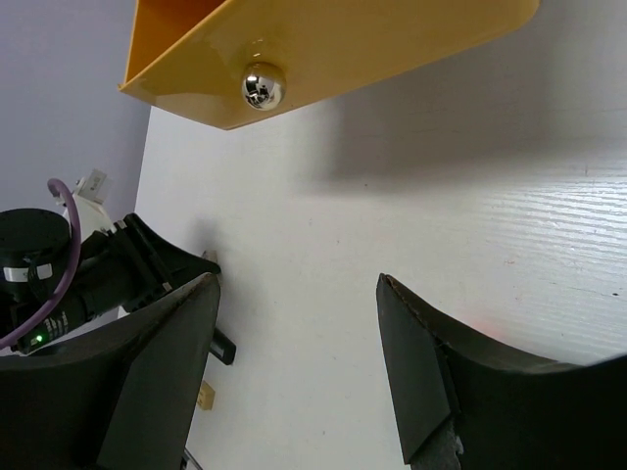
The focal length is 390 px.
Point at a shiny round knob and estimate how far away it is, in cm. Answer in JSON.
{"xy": [265, 80], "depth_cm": 18.2}
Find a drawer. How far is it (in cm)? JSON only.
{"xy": [314, 49], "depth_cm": 16.8}
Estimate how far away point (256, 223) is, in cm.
42.4
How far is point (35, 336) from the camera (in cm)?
31.2
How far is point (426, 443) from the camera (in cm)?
8.9
